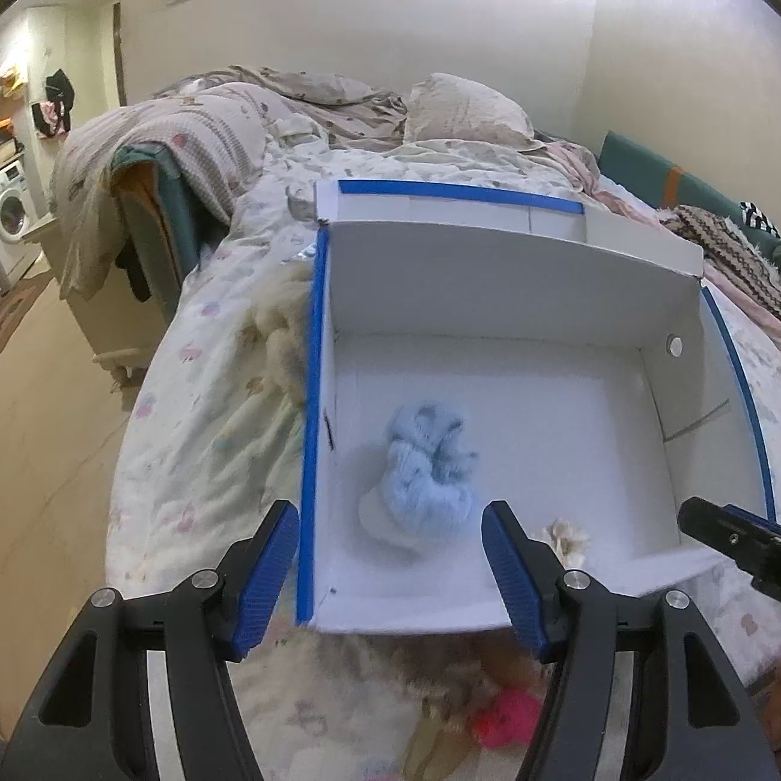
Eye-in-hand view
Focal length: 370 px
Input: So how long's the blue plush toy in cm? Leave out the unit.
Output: 9.5
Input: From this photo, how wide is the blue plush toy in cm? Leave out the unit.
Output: 6.0
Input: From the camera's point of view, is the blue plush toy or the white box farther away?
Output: white box
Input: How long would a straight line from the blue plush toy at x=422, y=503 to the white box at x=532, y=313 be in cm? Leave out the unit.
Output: 19.0
